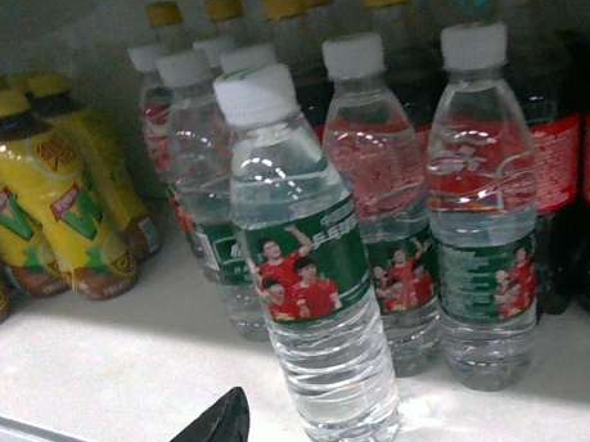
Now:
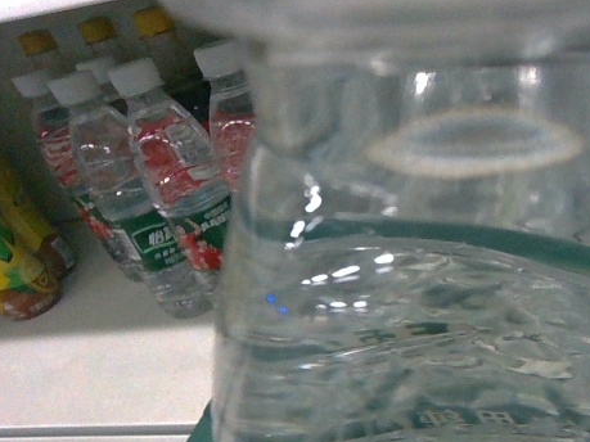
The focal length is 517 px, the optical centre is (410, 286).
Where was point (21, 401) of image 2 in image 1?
[67, 398]
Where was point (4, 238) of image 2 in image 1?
[92, 214]
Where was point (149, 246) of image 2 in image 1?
[230, 257]
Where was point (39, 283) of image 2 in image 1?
[117, 266]
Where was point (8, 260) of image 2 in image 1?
[91, 237]
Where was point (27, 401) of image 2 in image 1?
[73, 400]
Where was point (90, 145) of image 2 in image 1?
[188, 133]
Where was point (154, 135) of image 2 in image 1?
hidden
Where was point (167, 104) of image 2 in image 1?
hidden
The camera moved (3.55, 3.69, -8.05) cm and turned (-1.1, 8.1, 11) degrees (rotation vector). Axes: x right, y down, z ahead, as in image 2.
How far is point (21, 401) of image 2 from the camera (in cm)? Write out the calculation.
Match in image 1: (67, 398)
Lens distortion: small
Corrected for the turn = (67, 398) rotated by (1.1, -8.1, -11) degrees = (-16, 477)
Shift in y = 477 − 401 = 76 px
Pixels from centre = 477 − 286 = 191 px
Depth = (focal length × move down − pixels from centre × move ahead) ÷ shift = (517 × 3.69 − 191 × (-8.05)) ÷ 76 = (1907.73 − (-1537.55)) ÷ 76 = 3445.28 ÷ 76 = 45.3 cm
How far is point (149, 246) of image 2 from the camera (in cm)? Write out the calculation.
Match in image 1: (230, 257)
Lens distortion: small
Corrected for the turn = (230, 257) rotated by (1.1, -8.1, -11) degrees = (140, 289)
Shift in y = 289 − 246 = 43 px
Pixels from centre = 289 − 286 = 3 px
Depth = (focal length × move down − pixels from centre × move ahead) ÷ shift = (517 × 3.69 − 3 × (-8.05)) ÷ 43 = (1907.73 − (-24.15)) ÷ 43 = 1931.88 ÷ 43 = 44.9 cm
